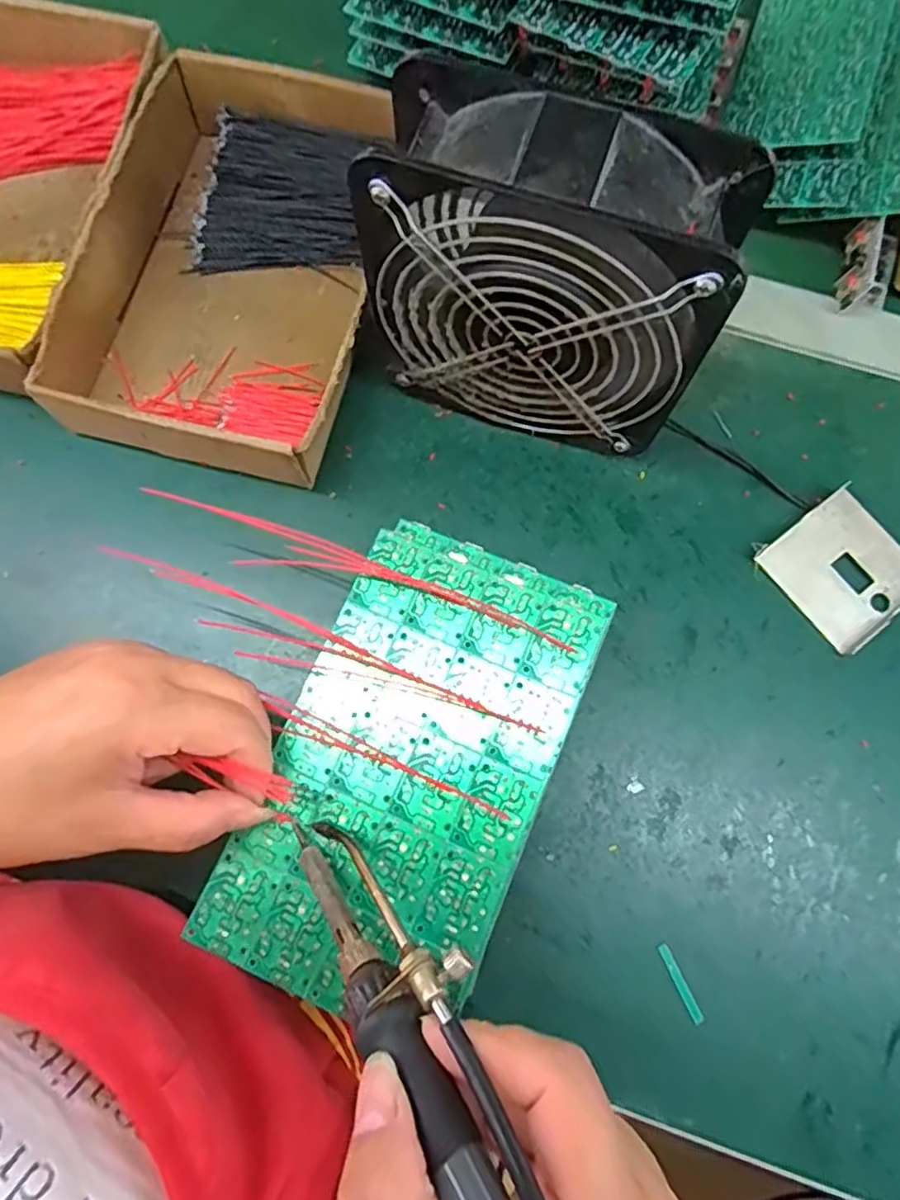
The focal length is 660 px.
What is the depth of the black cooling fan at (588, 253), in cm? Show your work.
Opposite edges: (347, 171), (746, 283)
Physical size ≈ 19.1 cm
Size in pixels = √((746 − 347)² + (283 − 171)²) = 414 px
Depth = focal length × physical size ÷ size in pixels = 660 × 19.1 ÷ 414 = 30.4 cm
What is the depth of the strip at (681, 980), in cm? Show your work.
Opposite edges: (660, 944), (700, 1025)
Physical size ≈ 4.2 cm
Size in pixels = √((700 − 660)² + (1025 − 944)²) = 90 px
Depth = focal length × physical size ÷ size in pixels = 660 × 4.2 ÷ 90 = 30.8 cm
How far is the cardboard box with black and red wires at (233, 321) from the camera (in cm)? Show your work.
Opposite edges: (266, 63), (168, 457)
Physical size ≈ 22.5 cm
Size in pixels = √((266 − 168)² + (457 − 63)²) = 406 px
Depth = focal length × physical size ÷ size in pixels = 660 × 22.5 ÷ 406 = 36.6 cm
